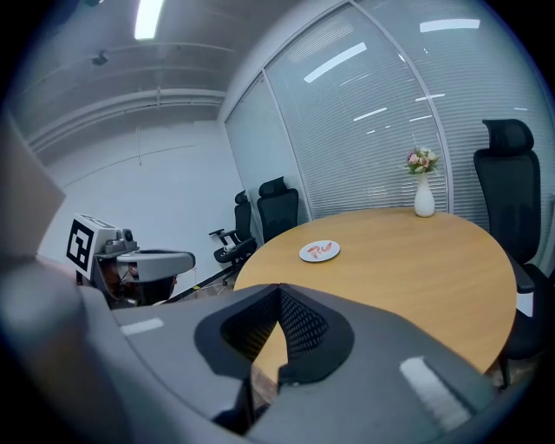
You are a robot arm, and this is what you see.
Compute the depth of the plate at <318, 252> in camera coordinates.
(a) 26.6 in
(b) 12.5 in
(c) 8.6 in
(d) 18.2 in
(d)

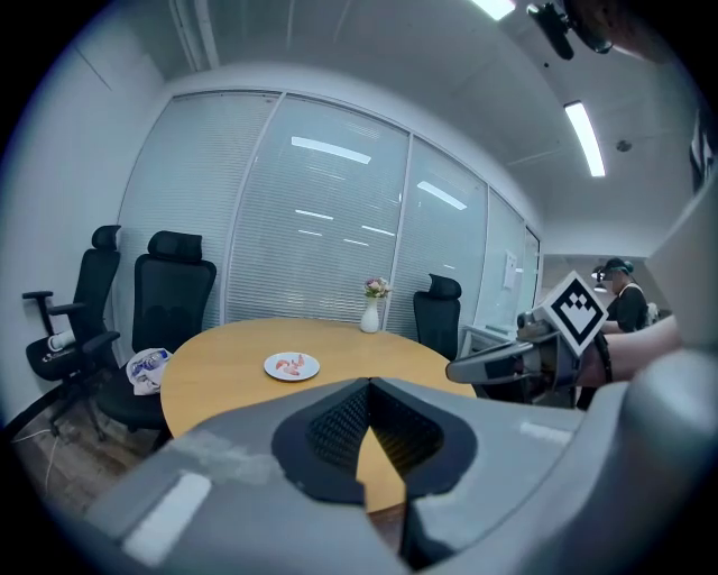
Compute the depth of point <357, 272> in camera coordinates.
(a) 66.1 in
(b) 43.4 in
(b)

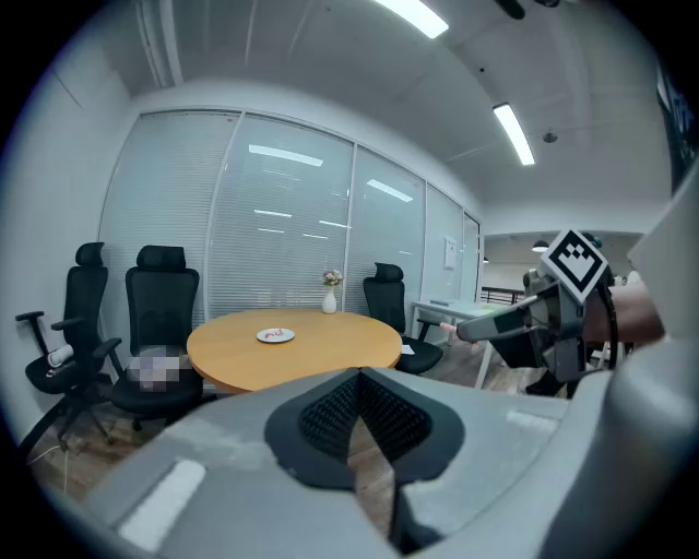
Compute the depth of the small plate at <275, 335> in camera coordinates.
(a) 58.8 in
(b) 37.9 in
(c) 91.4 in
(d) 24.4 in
(d)

